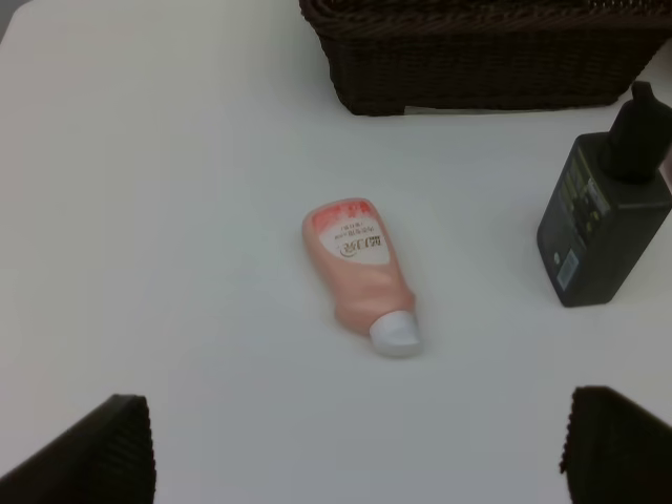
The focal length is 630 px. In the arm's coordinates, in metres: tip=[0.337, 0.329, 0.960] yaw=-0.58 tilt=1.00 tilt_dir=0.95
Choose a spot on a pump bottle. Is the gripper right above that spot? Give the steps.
Pump bottle: at (604, 226)
Where the gripper would land: below the picture
Offset right in the picture ≈ 0.152 m
Offset up in the picture ≈ 0.166 m
Picture right, in the arm's axes = (cos(yaw), sin(yaw)) = (cos(-0.58), sin(-0.58)) = (0.836, -0.548)
Picture up, in the arm's axes = (-sin(yaw), cos(yaw)) = (0.548, 0.836)
Move = offset right * picture right + offset up * picture up = 0.152 * (0.836, -0.548) + 0.166 * (0.548, 0.836) = (0.218, 0.055) m
Goal = tip + move = (0.337, 0.329) + (0.218, 0.055) = (0.555, 0.384) m
Length of the move = sqrt(0.218^2 + 0.055^2) = 0.225 m
Lined up (within 0.02 m)? 0.225 >= 0.02, so no
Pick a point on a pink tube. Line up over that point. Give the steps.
Pink tube: at (359, 271)
Where the gripper would land: below the picture
Offset right in the picture ≈ 0.021 m
Offset up in the picture ≈ 0.173 m
Picture right, in the arm's axes = (cos(yaw), sin(yaw)) = (cos(-0.58), sin(-0.58)) = (0.836, -0.548)
Picture up, in the arm's axes = (-sin(yaw), cos(yaw)) = (0.548, 0.836)
Move = offset right * picture right + offset up * picture up = 0.021 * (0.836, -0.548) + 0.173 * (0.548, 0.836) = (0.112, 0.133) m
Goal = tip + move = (0.337, 0.329) + (0.112, 0.133) = (0.449, 0.462) m
Length of the move = sqrt(0.112^2 + 0.133^2) = 0.174 m
Lined up before moving (within 0.02 m)? 0.174 >= 0.02, so no
